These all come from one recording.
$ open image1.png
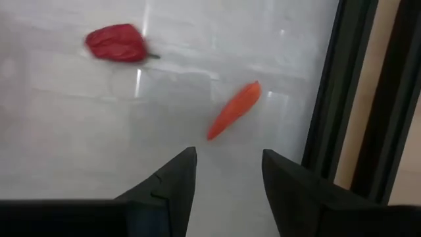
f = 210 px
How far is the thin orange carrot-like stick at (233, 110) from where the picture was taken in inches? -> About 6.4 in
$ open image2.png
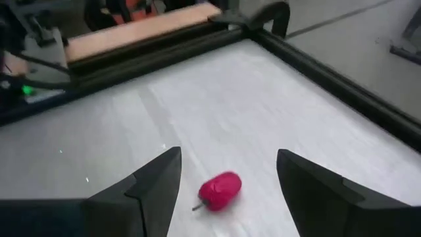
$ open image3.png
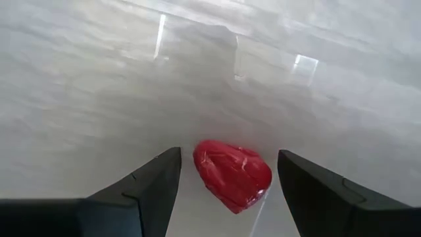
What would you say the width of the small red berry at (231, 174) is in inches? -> About 1.5 in
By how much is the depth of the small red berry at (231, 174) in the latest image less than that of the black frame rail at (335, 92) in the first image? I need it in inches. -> 2.7 in
